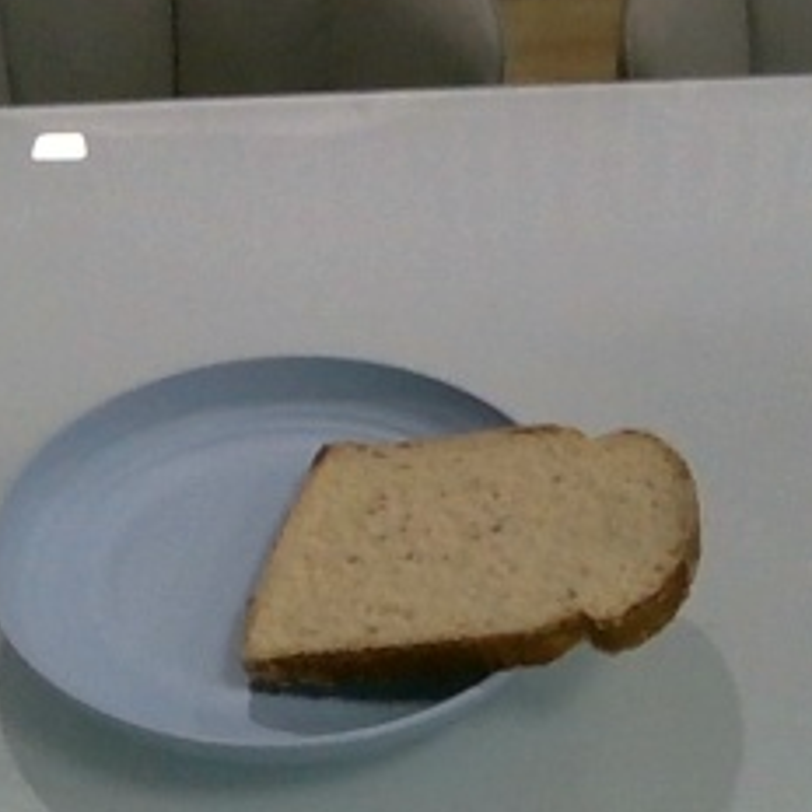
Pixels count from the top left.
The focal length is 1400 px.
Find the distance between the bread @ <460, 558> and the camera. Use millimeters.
433 mm.

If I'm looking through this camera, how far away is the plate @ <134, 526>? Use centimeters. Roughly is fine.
50 cm.

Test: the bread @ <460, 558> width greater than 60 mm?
Yes.

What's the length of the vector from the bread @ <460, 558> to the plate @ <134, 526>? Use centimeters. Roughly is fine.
13 cm.

